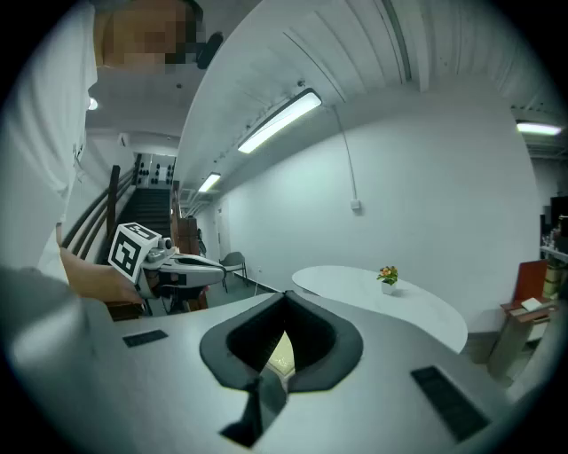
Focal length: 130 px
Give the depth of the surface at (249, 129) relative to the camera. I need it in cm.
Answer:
about 160.9cm
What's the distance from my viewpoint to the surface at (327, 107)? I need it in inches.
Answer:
about 49.4in
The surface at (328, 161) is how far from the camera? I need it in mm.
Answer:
about 1394mm
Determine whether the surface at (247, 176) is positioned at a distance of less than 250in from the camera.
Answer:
yes
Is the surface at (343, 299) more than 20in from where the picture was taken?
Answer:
yes
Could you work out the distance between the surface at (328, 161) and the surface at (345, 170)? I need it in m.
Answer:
about 0.239m
